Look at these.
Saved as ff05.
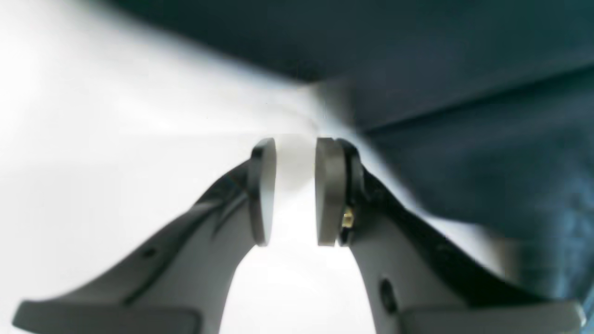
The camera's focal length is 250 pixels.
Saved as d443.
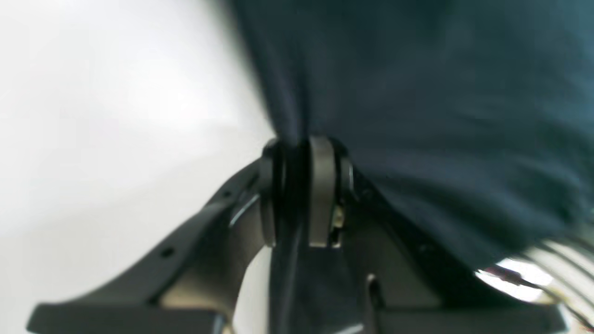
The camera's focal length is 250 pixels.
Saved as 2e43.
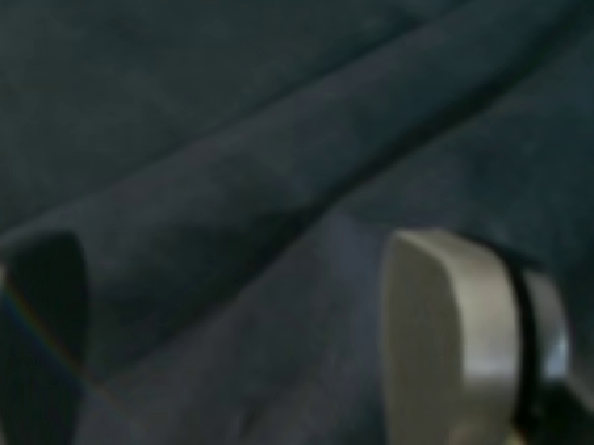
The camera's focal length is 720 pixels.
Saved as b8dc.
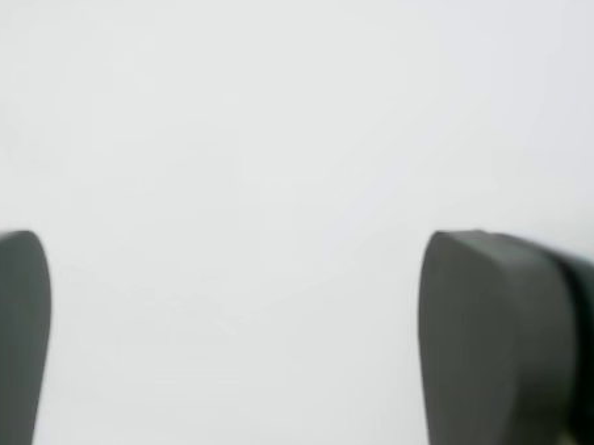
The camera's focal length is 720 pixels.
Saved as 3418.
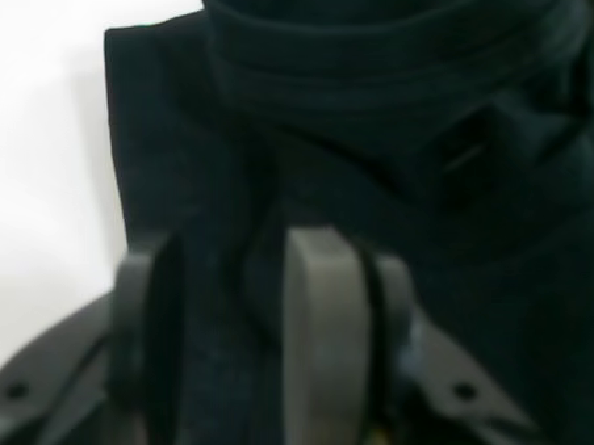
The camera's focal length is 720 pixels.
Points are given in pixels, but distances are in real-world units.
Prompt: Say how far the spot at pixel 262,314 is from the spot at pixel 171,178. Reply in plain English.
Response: That's roughly 4.7 centimeters.

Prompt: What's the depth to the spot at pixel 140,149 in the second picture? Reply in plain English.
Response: Roughly 10.5 centimeters.

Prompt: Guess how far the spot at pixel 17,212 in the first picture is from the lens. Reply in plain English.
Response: Roughly 12.5 centimeters.

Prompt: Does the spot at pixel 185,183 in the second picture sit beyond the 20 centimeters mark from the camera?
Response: No

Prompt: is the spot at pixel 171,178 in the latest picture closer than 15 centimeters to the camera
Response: No

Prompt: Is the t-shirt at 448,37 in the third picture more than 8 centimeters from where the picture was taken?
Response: Yes

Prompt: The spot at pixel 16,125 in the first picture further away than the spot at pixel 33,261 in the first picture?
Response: No

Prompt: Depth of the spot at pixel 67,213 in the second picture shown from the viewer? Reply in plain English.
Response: I'd say 11.0 centimeters.

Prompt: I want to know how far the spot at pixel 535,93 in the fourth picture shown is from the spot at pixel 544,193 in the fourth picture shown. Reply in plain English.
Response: I get 2.7 centimeters.

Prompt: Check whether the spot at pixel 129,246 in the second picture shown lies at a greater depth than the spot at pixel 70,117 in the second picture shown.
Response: Yes

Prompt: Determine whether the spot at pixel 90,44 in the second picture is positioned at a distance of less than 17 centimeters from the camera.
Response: Yes

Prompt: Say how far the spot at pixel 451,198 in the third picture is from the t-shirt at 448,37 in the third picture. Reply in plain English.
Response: Looks like 3.5 centimeters.

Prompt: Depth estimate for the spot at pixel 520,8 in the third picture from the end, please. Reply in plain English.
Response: Close to 16.1 centimeters.

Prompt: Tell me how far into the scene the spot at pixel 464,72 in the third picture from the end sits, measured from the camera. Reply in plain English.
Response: About 16.2 centimeters.

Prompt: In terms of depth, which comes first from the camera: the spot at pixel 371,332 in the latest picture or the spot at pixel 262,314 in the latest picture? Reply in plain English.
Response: It looks like the spot at pixel 371,332 in the latest picture is nearer.

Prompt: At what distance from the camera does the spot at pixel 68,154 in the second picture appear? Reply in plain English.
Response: I'd say 10.2 centimeters.

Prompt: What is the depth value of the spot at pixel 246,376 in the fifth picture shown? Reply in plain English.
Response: Looks like 18.5 centimeters.

